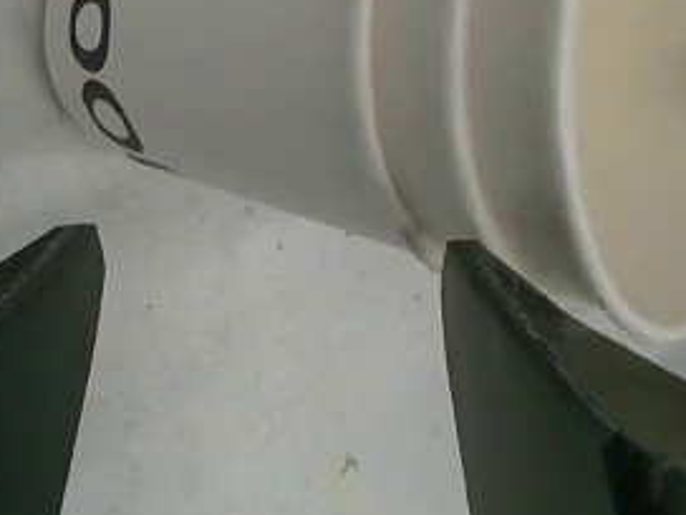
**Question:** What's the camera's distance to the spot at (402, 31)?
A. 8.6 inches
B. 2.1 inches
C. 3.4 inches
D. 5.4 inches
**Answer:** D

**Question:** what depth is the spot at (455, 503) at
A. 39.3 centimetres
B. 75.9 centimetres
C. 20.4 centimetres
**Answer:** A

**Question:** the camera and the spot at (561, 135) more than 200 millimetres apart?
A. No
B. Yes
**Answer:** A

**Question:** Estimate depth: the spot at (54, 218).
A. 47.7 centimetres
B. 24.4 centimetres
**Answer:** B

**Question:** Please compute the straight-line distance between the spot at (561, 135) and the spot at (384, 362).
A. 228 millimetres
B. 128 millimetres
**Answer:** A

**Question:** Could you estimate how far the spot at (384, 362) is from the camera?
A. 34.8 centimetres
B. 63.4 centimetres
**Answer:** A

